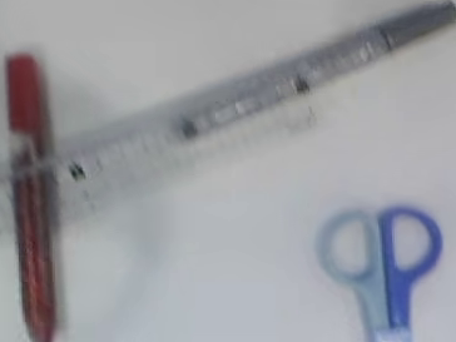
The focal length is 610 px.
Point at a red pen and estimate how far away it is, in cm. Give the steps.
Pixel: (33, 187)
Edge pixels: (14, 202), (52, 200)
Span in the image = √((52 - 14)² + (202 - 200)²) = 38 px
Actual span ≈ 1.6 cm
Distance = focal length × actual span / span in the image = 610 × 1.6 / 38 = 25.7 cm
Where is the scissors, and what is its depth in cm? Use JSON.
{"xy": [383, 286], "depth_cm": 27.2}
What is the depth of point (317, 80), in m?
0.270
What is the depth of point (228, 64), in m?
0.270
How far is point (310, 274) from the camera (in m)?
0.275
